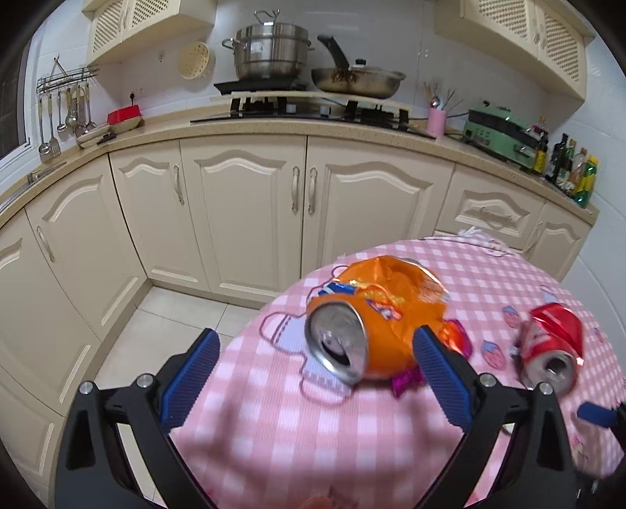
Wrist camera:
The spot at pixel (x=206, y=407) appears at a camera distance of 12 cm.
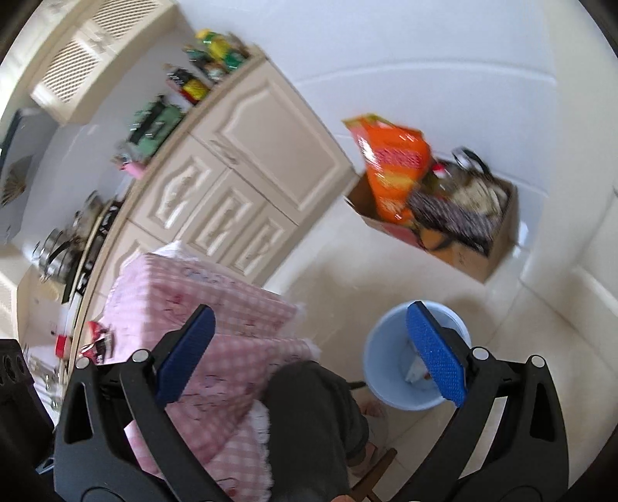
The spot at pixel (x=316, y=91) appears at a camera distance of 76 cm.
